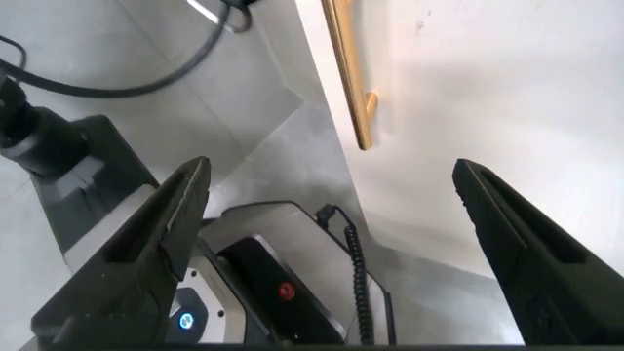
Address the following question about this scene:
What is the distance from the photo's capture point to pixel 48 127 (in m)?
0.43

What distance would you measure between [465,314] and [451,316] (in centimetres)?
2.7

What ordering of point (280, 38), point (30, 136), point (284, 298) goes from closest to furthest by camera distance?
point (30, 136), point (284, 298), point (280, 38)

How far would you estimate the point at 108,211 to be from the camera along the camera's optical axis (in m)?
0.44

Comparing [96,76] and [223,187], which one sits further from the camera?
[223,187]

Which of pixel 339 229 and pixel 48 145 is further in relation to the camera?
pixel 339 229

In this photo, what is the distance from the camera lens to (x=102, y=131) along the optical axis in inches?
19.52

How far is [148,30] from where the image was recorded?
59.1cm

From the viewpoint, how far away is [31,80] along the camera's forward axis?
53.5cm

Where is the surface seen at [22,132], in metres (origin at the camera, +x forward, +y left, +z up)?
(0.407, 0.371, 0.056)

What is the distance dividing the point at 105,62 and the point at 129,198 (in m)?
0.30

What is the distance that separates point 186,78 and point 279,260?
17.52 inches

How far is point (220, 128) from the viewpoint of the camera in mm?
849

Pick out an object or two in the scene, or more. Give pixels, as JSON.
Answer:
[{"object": "gold handle", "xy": [348, 72]}]

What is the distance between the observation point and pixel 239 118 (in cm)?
87.0

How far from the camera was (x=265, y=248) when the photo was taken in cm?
62.4

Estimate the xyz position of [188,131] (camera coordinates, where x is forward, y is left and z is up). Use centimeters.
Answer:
(79.6, 30.6, 11.1)

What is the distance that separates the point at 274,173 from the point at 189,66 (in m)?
0.36
